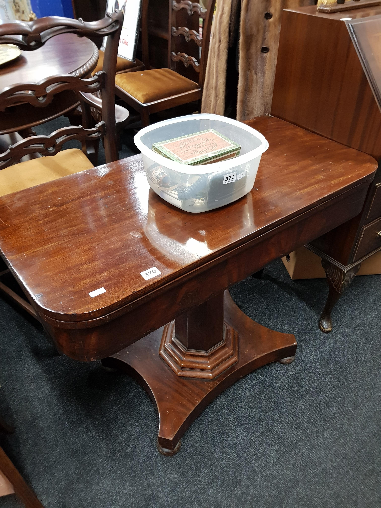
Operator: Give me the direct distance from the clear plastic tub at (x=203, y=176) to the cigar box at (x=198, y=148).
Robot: About 104 mm.
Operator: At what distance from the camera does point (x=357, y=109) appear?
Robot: About 1384 mm.
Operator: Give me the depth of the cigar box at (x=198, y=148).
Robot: About 1191 mm.
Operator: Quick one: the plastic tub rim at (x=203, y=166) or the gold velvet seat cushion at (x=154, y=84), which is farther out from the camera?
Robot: The gold velvet seat cushion.
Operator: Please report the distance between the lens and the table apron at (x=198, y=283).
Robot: About 1118 mm.
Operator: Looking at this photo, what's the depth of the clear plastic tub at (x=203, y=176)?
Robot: About 1122 mm.
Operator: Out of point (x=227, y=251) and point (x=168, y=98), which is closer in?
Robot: Point (x=227, y=251).
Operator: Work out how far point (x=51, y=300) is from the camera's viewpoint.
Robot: About 983 mm.
